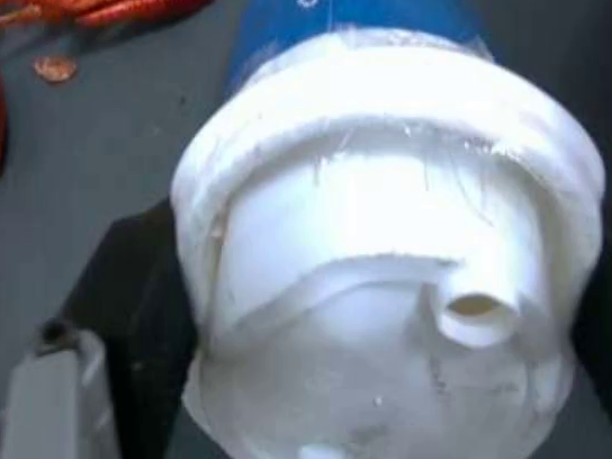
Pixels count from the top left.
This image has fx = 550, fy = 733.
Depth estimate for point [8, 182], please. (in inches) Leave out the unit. 7.0
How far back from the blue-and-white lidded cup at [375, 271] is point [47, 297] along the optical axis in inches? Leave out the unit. 3.0
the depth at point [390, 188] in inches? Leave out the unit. 3.4
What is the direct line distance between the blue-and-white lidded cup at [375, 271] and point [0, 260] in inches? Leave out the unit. 5.1
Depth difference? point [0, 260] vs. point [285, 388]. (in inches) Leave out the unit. 2.4
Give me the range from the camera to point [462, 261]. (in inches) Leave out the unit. 3.3
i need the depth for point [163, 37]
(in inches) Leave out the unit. 7.8
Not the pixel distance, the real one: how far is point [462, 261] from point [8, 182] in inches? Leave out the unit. 6.0
